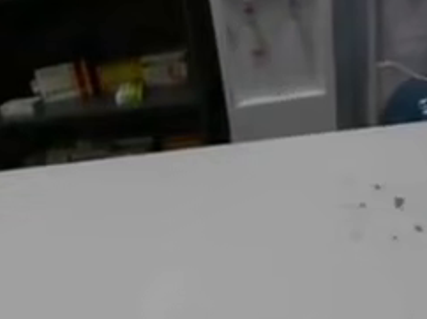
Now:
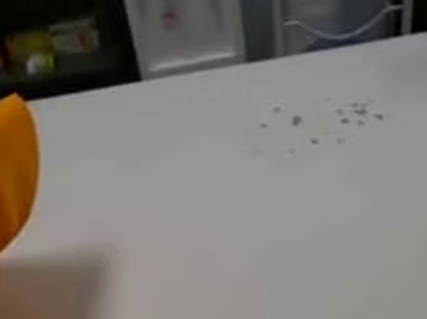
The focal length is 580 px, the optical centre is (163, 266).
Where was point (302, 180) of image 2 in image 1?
[402, 272]
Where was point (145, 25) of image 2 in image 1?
[235, 63]
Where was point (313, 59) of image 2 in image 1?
[416, 129]
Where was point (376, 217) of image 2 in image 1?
out of view
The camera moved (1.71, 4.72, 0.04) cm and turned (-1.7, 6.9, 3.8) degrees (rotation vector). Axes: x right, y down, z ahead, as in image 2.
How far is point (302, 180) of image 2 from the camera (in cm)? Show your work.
Match in image 1: (402, 272)
Lens distortion: small
Without the rotation = (402, 272) rotated by (1.7, -6.9, -3.8) degrees = (323, 242)
Parallax in y = 242 − 180 = 62 px
Pixels from centre = 242 − 266 = -24 px
Depth = (focal length × move down − pixels from centre × move ahead) ÷ parallax = (580 × 4.72 − (-24) × 0.04) ÷ 62 = (2737.6 − (-0.96)) ÷ 62 = 2738.56 ÷ 62 = 44.2 cm
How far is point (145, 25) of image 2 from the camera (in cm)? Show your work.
Match in image 1: (235, 63)
Lens distortion: small
Without the rotation = (235, 63) rotated by (1.7, -6.9, -3.8) degrees = (151, 43)
Parallax in y = 43 − 25 = 18 px
Pixels from centre = 43 − 266 = -223 px
Depth = (focal length × move down − pixels from centre × move ahead) ÷ parallax = (580 × 4.72 − (-223) × 0.04) ÷ 18 = (2737.6 − (-8.92)) ÷ 18 = 2746.52 ÷ 18 = 152.6 cm
